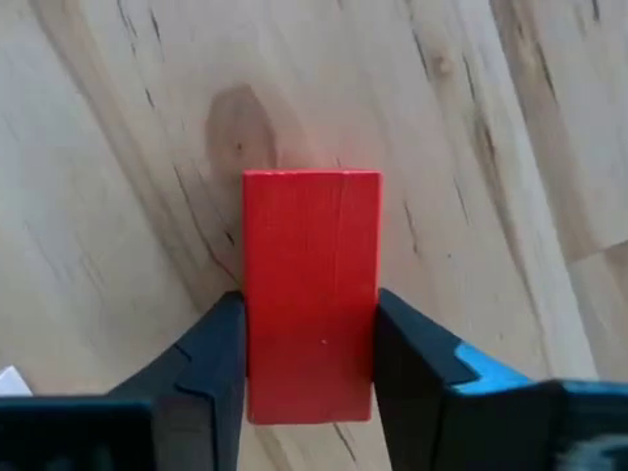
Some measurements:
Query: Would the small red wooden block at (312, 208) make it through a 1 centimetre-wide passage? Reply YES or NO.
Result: NO
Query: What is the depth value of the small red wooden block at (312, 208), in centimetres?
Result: roughly 8.8 centimetres
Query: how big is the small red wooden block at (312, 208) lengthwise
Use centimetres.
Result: roughly 5.6 centimetres
